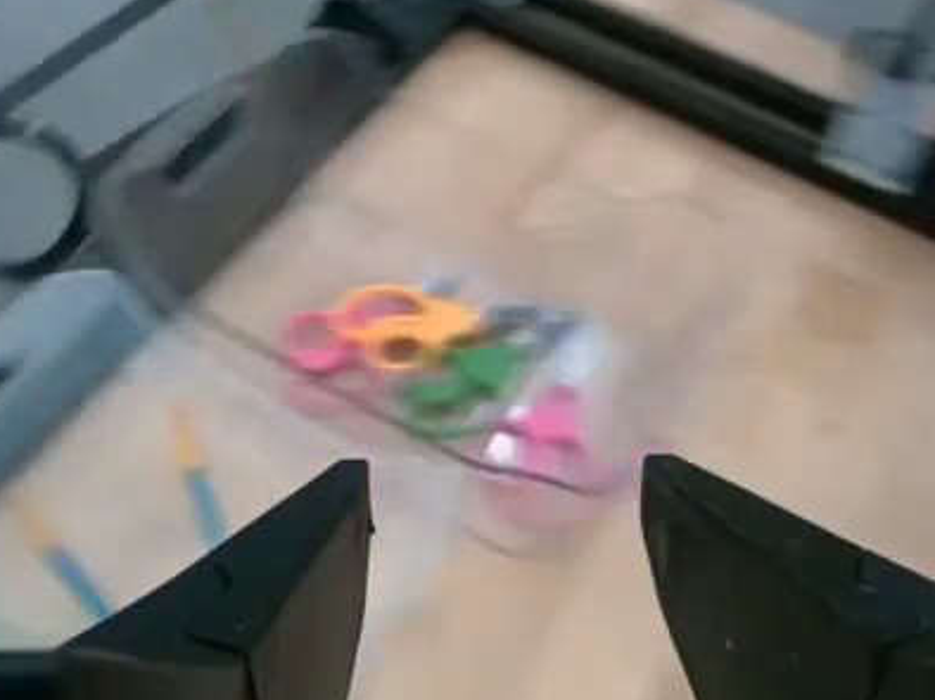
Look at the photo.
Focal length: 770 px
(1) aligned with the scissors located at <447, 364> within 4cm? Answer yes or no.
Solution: no
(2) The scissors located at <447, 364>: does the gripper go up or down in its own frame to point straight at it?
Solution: down
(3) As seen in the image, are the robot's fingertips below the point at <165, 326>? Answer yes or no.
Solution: yes
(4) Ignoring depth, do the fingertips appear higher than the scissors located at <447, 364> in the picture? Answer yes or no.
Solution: no
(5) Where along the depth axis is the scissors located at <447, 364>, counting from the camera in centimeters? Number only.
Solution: 40.0
